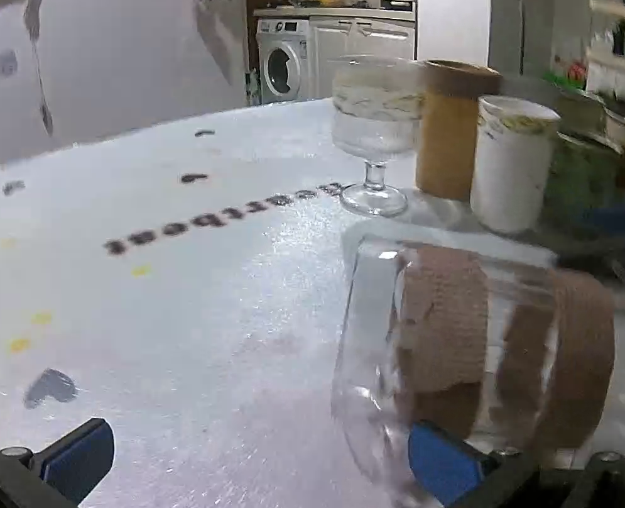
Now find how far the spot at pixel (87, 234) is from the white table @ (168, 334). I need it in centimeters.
~16cm.

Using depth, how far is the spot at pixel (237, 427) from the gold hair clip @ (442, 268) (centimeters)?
Gold hair clip not visible.

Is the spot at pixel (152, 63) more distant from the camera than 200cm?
No.

